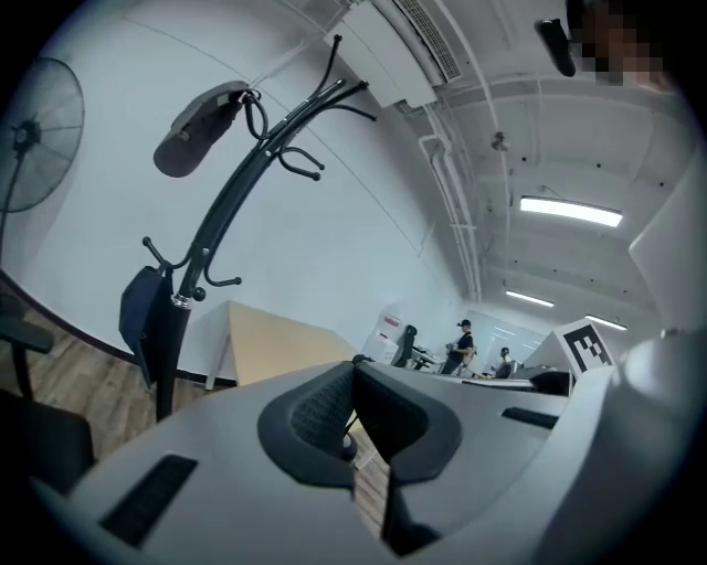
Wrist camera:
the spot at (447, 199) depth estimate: 197 centimetres
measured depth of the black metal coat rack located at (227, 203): 29 centimetres
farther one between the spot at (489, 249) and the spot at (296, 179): The spot at (489, 249)
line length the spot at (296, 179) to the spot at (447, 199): 193 centimetres
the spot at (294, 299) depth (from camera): 135 centimetres
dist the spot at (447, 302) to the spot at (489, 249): 190 centimetres
